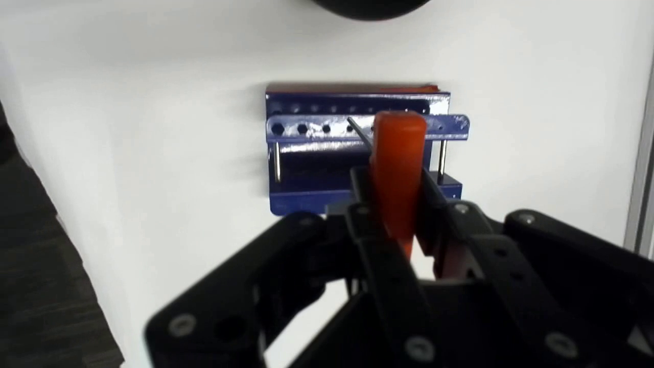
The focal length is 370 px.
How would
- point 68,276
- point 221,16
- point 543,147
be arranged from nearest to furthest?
point 221,16 → point 543,147 → point 68,276

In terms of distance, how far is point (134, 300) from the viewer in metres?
0.470

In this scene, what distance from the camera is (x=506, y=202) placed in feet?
1.595

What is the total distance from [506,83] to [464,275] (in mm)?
406

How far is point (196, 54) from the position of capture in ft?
1.316

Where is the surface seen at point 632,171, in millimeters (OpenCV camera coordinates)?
(396, -19, 491)

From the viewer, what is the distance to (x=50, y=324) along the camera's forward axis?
1345 millimetres

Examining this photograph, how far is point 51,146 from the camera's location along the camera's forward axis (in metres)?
0.413

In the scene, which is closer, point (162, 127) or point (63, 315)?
point (162, 127)

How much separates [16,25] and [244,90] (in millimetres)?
230

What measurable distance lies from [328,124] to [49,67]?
0.297 m

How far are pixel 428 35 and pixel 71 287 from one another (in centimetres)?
145.0

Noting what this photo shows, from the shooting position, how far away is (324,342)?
0.079 metres

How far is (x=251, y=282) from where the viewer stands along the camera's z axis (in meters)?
0.095

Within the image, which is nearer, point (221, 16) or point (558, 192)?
point (221, 16)

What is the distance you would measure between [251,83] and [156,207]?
0.184 m

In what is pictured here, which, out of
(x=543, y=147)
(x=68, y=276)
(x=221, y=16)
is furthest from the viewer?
(x=68, y=276)

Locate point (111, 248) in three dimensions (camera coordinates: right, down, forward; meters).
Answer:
(-0.262, 0.075, 0.450)

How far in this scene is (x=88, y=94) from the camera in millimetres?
402

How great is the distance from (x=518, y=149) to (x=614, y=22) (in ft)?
0.577

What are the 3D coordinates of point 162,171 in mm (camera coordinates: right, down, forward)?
(-192, -16, 432)

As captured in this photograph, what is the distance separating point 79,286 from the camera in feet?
4.322

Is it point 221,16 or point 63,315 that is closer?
point 221,16
